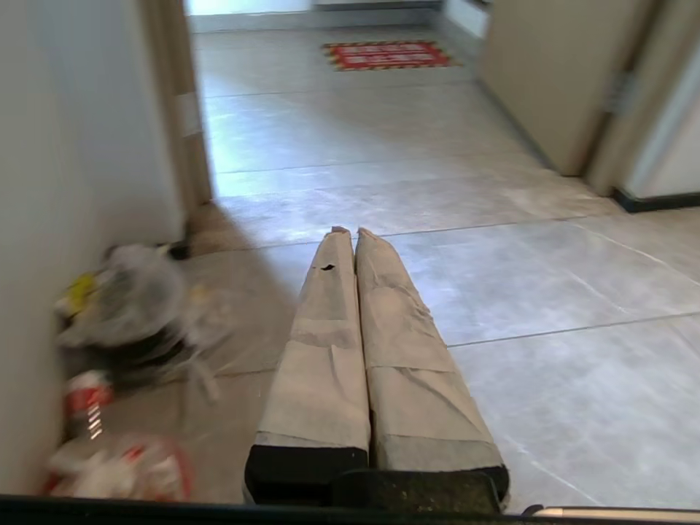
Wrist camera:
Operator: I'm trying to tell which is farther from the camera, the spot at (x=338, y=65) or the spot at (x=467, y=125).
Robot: the spot at (x=338, y=65)
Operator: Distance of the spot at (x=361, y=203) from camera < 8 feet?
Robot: yes
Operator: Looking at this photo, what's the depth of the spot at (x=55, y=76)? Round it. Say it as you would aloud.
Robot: three feet
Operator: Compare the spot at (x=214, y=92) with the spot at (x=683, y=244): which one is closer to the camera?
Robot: the spot at (x=683, y=244)
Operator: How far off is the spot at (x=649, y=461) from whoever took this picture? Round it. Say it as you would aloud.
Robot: three feet
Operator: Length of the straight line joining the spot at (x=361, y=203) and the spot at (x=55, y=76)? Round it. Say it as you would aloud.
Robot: three feet
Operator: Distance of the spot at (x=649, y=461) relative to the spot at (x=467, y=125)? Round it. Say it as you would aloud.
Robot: four feet
